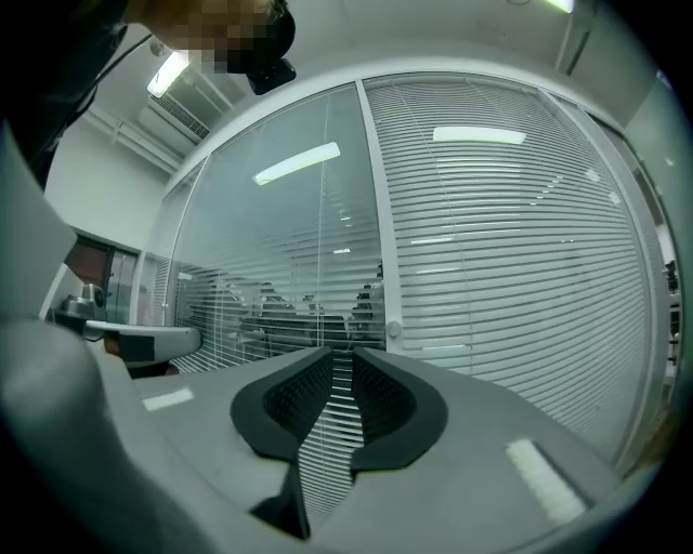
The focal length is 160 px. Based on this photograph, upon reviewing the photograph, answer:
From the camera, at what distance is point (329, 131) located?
0.51 meters

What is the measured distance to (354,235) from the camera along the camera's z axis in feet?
1.28

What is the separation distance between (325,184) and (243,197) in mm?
383

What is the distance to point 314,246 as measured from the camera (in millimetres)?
420

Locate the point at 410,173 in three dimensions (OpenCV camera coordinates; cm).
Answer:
(16.6, -26.4, 37.5)

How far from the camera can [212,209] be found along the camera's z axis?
25.07 inches

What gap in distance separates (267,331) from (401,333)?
0.34 meters

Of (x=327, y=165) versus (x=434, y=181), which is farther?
(x=327, y=165)

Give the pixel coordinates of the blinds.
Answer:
[510, 250]

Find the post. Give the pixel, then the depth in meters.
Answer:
[383, 216], 0.353 meters

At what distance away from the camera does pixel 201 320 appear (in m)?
0.51

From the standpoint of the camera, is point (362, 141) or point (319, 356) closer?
point (319, 356)

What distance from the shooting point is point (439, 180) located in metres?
0.35

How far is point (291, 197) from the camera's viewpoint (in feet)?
1.59

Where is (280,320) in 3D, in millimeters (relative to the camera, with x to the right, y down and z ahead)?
(-176, 124, 406)

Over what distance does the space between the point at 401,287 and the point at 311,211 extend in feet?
1.05

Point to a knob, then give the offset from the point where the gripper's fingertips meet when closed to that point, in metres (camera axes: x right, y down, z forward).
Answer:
[394,329], offset (0.098, 0.054, 0.195)

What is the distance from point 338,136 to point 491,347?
75.5cm

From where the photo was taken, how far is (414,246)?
1.108ft

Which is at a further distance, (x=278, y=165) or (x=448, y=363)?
(x=278, y=165)
